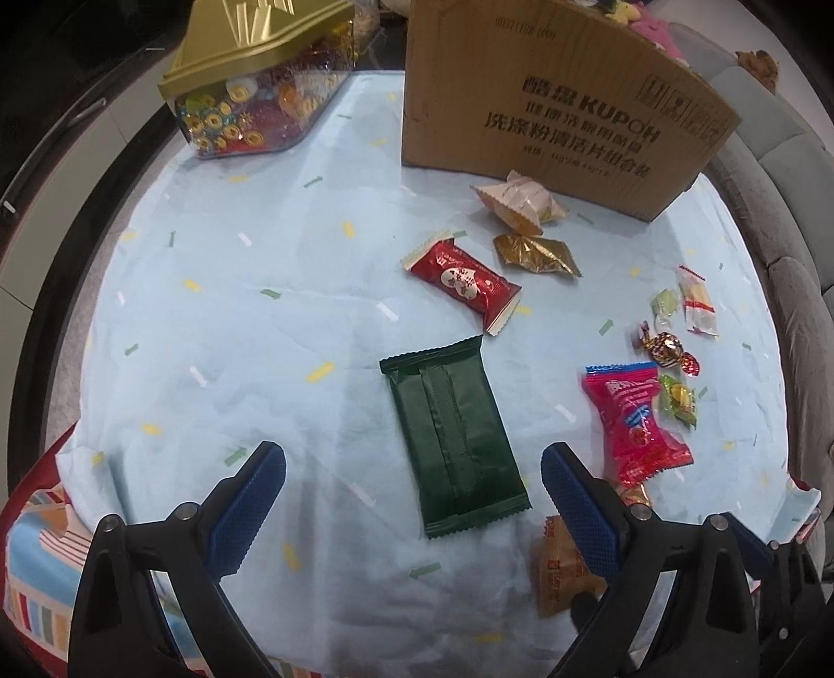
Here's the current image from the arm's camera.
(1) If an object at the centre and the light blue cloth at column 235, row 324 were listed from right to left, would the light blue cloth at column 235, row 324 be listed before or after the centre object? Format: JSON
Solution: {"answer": "after"}
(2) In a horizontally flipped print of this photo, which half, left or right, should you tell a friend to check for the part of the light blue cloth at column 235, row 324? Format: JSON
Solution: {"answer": "right"}
